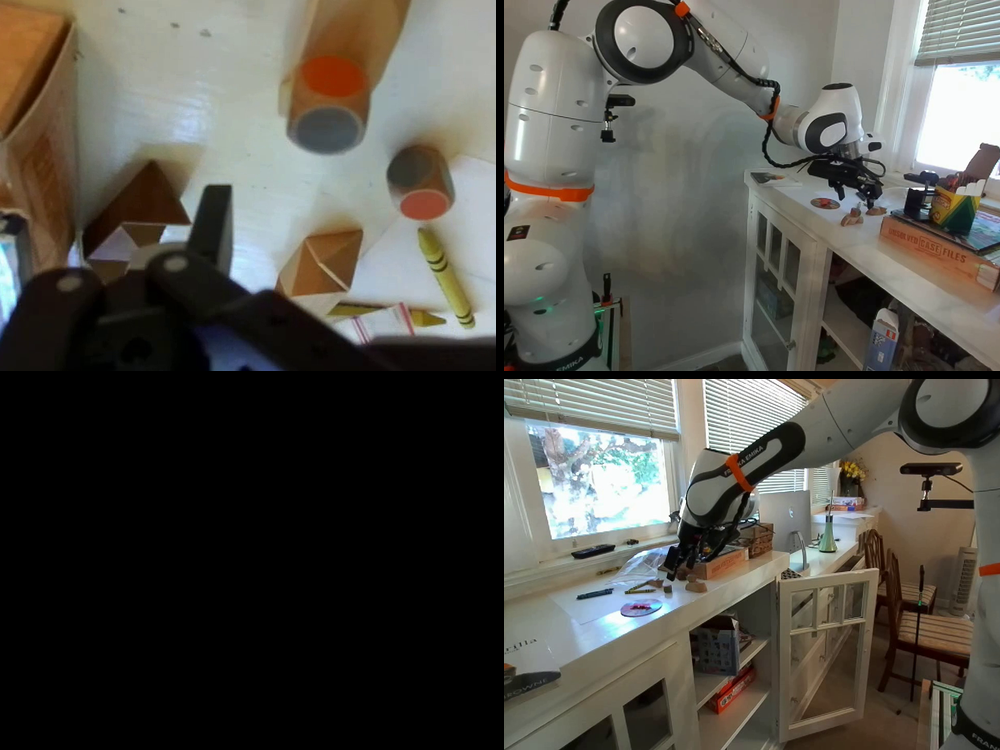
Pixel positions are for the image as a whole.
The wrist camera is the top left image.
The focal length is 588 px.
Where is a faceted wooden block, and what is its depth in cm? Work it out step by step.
Location: (320, 267)
Endpoints: (299, 246), (350, 282)
Span in the image = √((350 - 299)² + (282 - 246)²) = 62 px
True span ≈ 2.7 cm
Depth = focal length · true span / span in the image = 588 · 2.7 / 62 = 25.6 cm
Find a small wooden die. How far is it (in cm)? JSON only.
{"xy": [421, 181], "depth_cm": 19.7}
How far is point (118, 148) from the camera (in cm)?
21.7
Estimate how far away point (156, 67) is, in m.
0.188
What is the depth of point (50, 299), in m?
0.102
